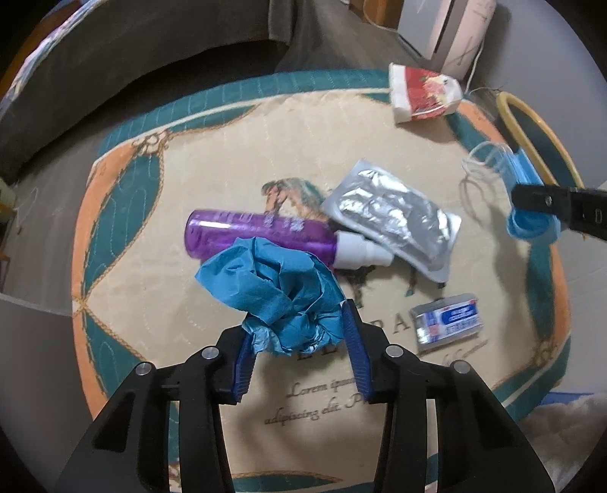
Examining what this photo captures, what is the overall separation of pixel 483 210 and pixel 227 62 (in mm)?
896

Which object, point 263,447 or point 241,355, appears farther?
point 263,447

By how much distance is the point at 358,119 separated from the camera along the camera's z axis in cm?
19.1

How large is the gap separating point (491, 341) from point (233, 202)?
22.8cm

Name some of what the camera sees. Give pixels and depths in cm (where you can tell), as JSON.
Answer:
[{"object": "printed rug", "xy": [235, 159], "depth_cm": 17.6}, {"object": "dark sofa", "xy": [114, 57]}]

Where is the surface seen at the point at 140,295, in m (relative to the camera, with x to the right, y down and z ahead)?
(-0.120, 0.033, 0.139)

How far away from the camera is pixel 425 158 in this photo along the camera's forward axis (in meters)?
0.181

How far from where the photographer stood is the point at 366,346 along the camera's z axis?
0.080 metres

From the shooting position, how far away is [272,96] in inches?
7.61

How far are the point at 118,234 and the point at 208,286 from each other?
145 mm

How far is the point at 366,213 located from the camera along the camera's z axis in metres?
0.142

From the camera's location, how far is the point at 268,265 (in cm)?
9.2

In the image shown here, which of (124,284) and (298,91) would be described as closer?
(124,284)

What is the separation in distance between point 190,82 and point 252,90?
647 millimetres

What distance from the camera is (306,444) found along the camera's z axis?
0.361 feet

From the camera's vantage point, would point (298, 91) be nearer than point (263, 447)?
No

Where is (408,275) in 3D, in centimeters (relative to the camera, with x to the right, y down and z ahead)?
(7.2, 1.7, 14.9)

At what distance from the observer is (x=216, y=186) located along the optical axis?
16.9cm
